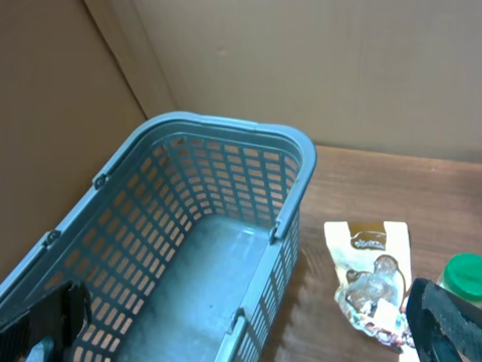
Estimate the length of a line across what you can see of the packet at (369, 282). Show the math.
Real size ~ 19.5 cm
Opposite edges: (366, 222), (372, 336)
Size in pixels = sqrt((372 - 366)**2 + (336 - 222)**2) = 114 px
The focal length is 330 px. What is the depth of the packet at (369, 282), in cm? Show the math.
Distance from the camera = focal length * real size / size in pixels = 330 * 19.5 / 114 = 56.4 cm
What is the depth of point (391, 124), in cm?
71.0
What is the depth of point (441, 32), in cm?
53.9
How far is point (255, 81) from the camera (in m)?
0.754
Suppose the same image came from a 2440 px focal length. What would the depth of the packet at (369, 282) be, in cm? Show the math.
Distance from the camera = focal length * real size / size in pixels = 2440 * 19.5 / 114 = 417.4 cm
